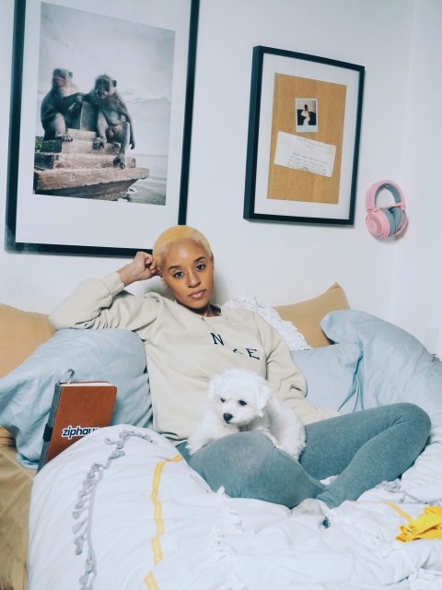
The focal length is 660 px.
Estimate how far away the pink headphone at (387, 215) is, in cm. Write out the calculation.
Edges: (386, 180), (386, 239)
Real span across the view ≈ 25.5 cm
Apparent span = 239 − 180 = 59 px
Distance from the camera = focal length × real span ÷ apparent span = 660 × 25.5 ÷ 59 = 285.3 cm
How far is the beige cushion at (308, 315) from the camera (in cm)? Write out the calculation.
Edges: (279, 315), (343, 290)
Real span across the view ≈ 25.9 cm
Apparent span = √((343 − 279)² + (315 − 290)²) = 69 px
Distance from the camera = focal length × real span ÷ apparent span = 660 × 25.9 ÷ 69 = 247.7 cm
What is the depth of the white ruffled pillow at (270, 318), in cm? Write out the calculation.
Edges: (235, 297), (309, 348)
Real span across the view ≈ 32.0 cm
Apparent span = √((309 − 235)² + (348 − 297)²) = 90 px
Distance from the camera = focal length × real span ÷ apparent span = 660 × 32.0 ÷ 90 = 234.7 cm
